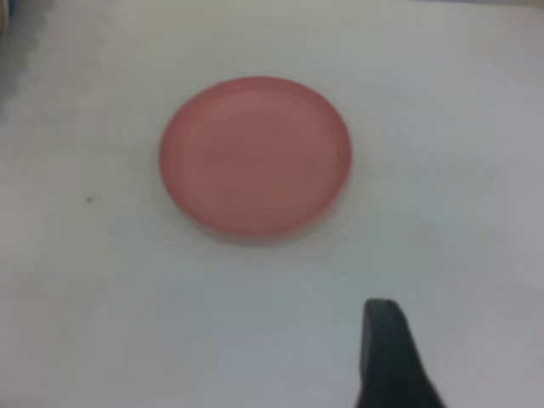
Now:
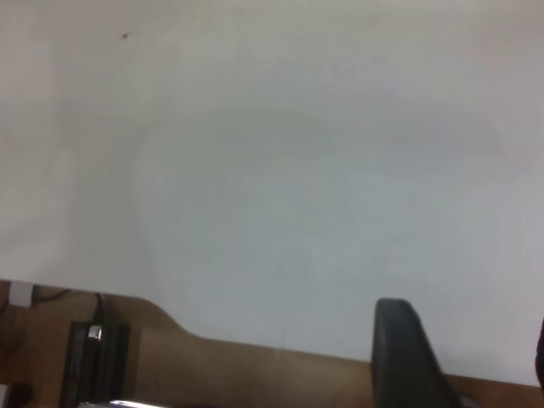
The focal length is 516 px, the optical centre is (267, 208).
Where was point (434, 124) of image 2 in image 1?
[372, 288]
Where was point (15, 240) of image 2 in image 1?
out of view
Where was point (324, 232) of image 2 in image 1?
[271, 392]
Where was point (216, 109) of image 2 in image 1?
[172, 267]
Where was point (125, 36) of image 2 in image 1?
[89, 200]
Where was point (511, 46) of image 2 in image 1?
[434, 220]
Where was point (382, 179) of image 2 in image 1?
[326, 339]
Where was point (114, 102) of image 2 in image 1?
[74, 258]
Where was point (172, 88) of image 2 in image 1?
[132, 247]
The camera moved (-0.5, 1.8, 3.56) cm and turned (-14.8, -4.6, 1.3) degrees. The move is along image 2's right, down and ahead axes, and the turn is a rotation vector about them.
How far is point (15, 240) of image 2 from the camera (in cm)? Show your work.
Match in image 1: out of view, so can't triangulate
Estimated depth ≈ 46.9 cm
